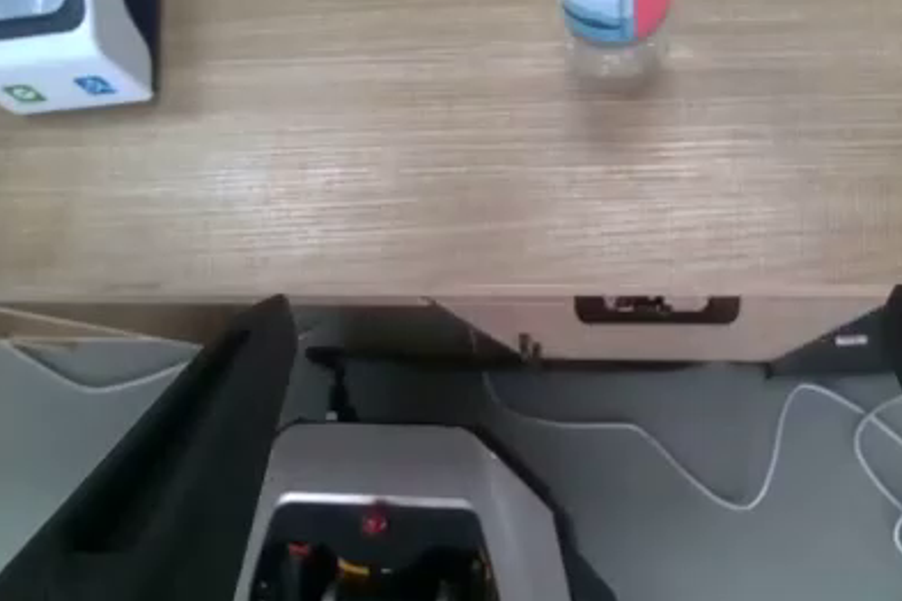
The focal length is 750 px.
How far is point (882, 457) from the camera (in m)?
1.11
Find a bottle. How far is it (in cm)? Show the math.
Location: (616, 40)
Edge pixels: (565, 13), (666, 13)
Size in the image = 666 - 565 = 101 px
True size ≈ 4.9 cm
Depth = focal length * true size / size in the image = 750 * 4.9 / 101 = 36.4 cm
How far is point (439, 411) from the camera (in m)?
1.18
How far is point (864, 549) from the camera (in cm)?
110.7
